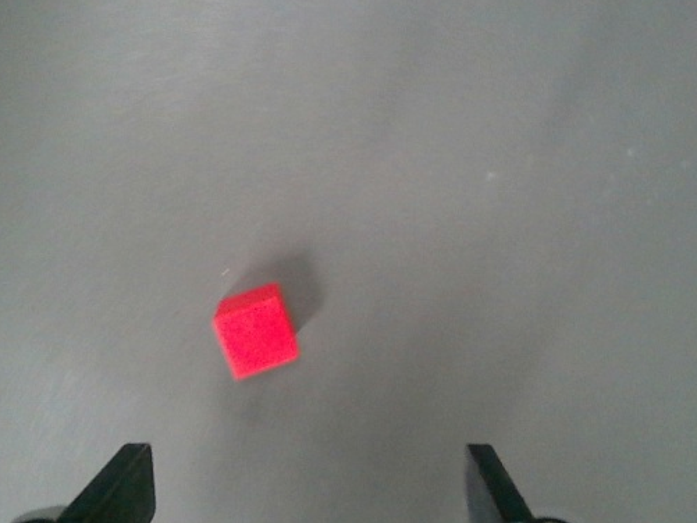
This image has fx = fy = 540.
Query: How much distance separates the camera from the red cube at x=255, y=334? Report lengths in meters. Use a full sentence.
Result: Along the camera's viewing axis, the red cube at x=255, y=334 is 0.269 m out.
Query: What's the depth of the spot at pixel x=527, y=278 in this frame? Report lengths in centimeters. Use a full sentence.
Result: Relative to the camera, the spot at pixel x=527, y=278 sits at a depth of 32.9 cm.
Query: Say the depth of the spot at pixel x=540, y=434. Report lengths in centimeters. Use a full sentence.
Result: From the lens, the spot at pixel x=540, y=434 is about 35.0 cm away.
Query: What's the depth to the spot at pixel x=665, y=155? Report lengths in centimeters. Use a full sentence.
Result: The distance from the camera to the spot at pixel x=665, y=155 is 32.5 cm.
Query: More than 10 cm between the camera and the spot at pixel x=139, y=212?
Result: yes
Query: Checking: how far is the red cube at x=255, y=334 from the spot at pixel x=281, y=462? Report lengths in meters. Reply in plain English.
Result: Straight-line distance, the red cube at x=255, y=334 to the spot at pixel x=281, y=462: 0.107 m.
